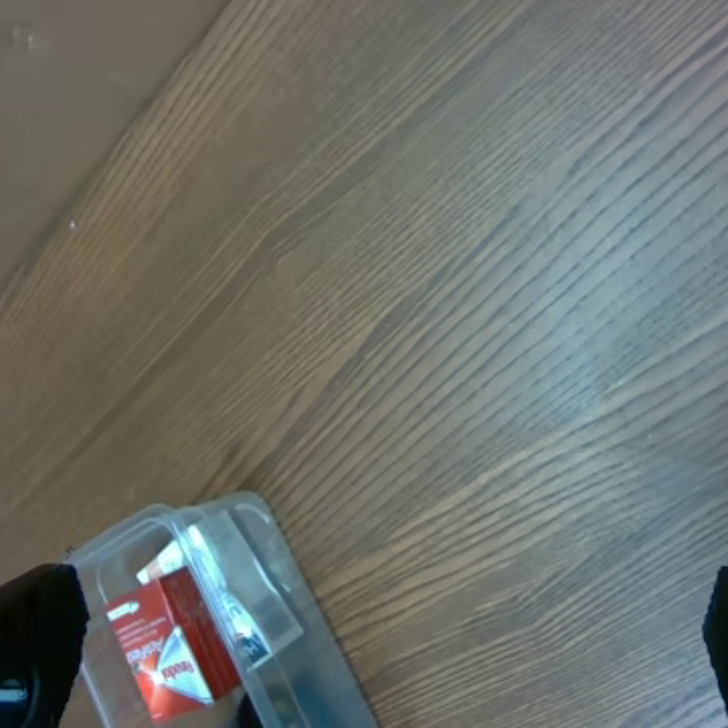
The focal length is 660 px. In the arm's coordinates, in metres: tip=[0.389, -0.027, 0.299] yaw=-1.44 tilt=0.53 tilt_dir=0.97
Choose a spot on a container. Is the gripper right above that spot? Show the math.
Container: at (219, 538)
Where the gripper would land: (605, 384)
Error right in the image ≈ -0.241 m
Error up in the image ≈ -0.115 m
Image right, in the arm's axes = (cos(yaw), sin(yaw)) = (cos(-1.44), sin(-1.44)) = (0.130, -0.991)
Image up, in the arm's axes = (-sin(yaw), cos(yaw)) = (0.991, 0.130)
Move = error right * image right + error up * image up = -0.241 * (0.130, -0.991) + (-0.115) * (0.991, 0.130) = (-0.145, 0.224) m
Target = tip + move = (0.389, -0.027) + (-0.145, 0.224) = (0.244, 0.197) m
Distance to move = sqrt((-0.145)^2 + 0.224^2) = 0.267 m
Lined up (within 0.02 m)? 0.267 >= 0.02, so no
